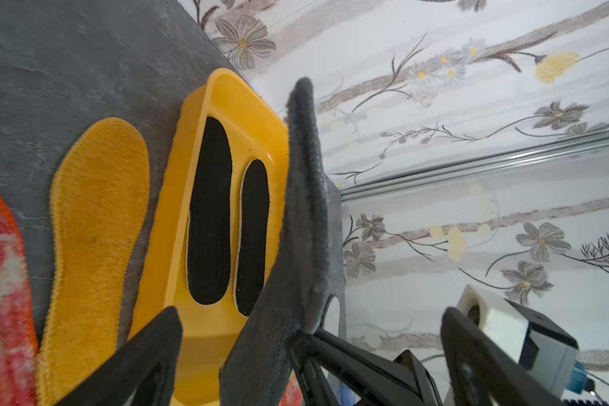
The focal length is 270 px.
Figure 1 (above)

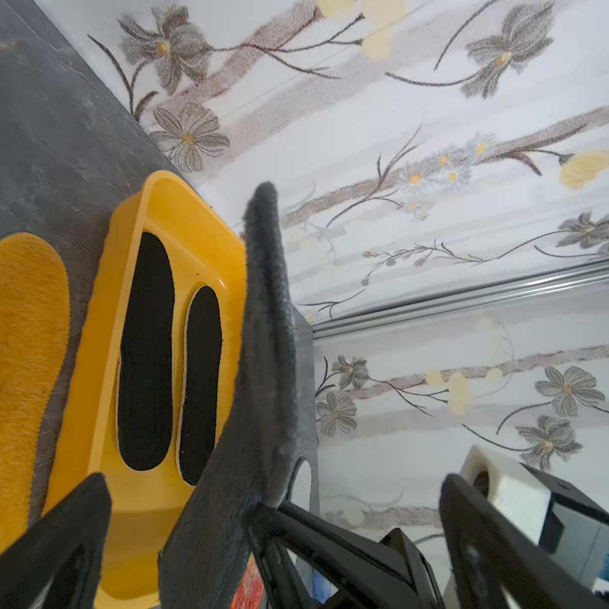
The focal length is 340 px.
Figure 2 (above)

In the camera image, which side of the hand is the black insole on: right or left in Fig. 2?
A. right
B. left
B
